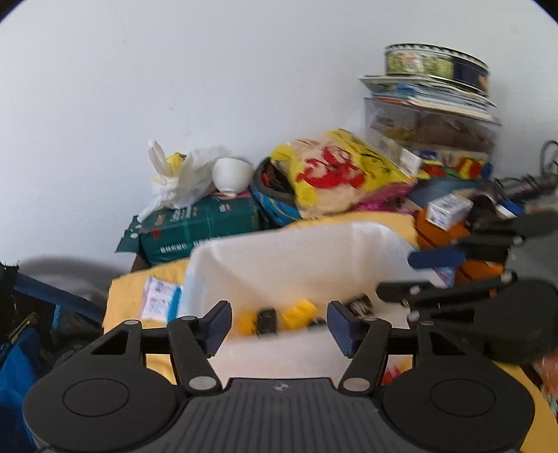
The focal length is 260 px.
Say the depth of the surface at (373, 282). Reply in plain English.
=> The camera is 38.6 cm from the surface at (373, 282).
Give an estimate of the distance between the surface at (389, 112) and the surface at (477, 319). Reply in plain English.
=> Around 56.3 cm.
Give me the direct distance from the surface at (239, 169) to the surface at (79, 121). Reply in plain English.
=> My estimate is 46.1 cm.
